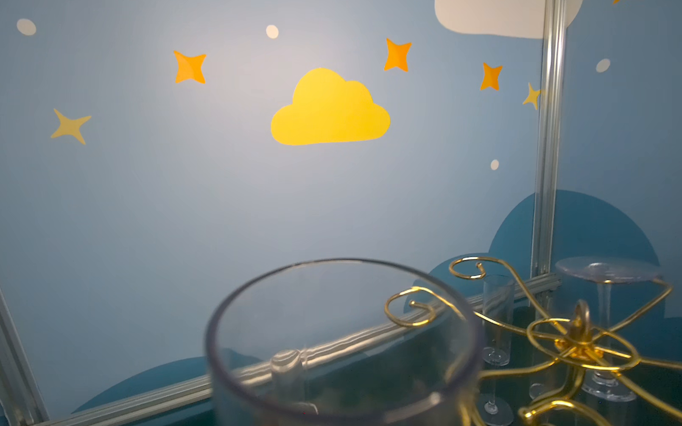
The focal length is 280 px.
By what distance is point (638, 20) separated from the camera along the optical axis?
60.4cm

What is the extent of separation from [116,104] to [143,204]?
151 mm

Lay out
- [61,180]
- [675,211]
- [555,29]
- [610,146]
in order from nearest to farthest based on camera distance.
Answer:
[61,180]
[675,211]
[610,146]
[555,29]

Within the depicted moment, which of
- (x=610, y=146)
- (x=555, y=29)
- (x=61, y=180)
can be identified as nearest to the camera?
(x=61, y=180)

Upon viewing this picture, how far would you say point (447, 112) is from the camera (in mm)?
671

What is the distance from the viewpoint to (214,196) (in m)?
0.524

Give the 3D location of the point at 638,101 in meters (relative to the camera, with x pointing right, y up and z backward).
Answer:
(0.613, 0.213, -0.612)

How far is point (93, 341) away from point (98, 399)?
10.8 cm

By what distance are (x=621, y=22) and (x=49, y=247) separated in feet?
3.747

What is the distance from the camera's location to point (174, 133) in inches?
19.42

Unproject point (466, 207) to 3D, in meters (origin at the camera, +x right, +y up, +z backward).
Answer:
(0.317, 0.007, -0.725)

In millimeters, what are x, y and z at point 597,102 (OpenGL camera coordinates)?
(586, 233, -676)

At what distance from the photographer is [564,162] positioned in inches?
29.63

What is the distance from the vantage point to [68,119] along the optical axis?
446 millimetres

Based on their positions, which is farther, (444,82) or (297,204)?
(444,82)

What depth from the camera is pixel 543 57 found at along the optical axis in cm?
74.3

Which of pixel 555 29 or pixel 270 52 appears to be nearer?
pixel 270 52

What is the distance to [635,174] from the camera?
2.043ft

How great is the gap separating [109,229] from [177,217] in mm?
103

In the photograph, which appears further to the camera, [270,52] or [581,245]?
[581,245]

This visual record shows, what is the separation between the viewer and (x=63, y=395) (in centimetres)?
47.8

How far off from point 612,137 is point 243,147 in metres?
0.796

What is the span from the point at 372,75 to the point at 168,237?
48.7 centimetres
